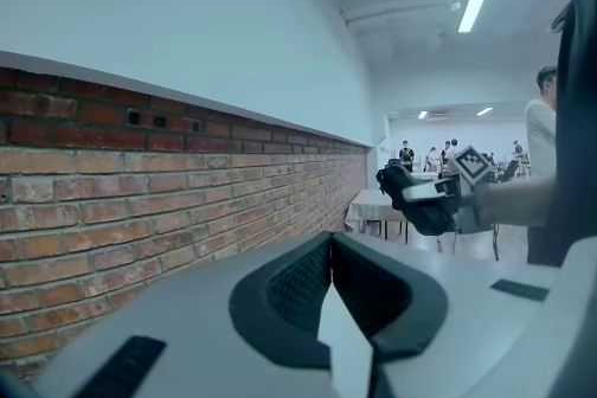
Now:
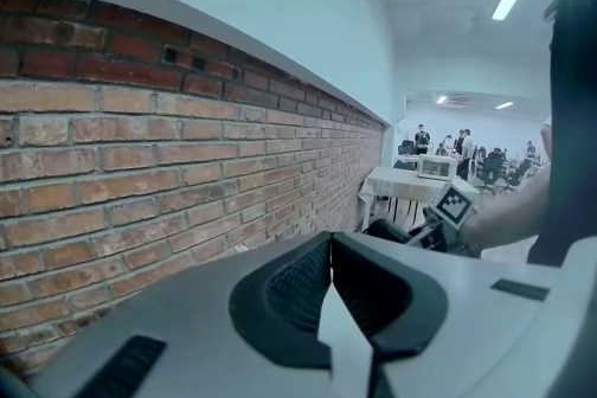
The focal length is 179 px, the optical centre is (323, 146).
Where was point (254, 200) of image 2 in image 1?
[225, 242]
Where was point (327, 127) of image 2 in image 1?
[300, 161]
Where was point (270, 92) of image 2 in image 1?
[233, 138]
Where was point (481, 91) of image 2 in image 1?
[457, 103]
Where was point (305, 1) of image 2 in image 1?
[257, 50]
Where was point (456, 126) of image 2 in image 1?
[441, 137]
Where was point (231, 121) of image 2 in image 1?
[195, 171]
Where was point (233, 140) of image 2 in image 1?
[199, 188]
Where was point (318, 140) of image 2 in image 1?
[290, 175]
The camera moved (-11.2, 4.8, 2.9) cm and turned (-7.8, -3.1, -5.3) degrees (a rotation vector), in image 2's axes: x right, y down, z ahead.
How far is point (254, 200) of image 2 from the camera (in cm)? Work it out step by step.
Same point in image 1: (225, 242)
Lens distortion: too large to triangulate
Estimated depth ≈ 60.7 cm
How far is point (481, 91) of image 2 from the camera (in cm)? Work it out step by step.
Same point in image 1: (457, 103)
Lens distortion: too large to triangulate
Estimated depth ≈ 240.2 cm
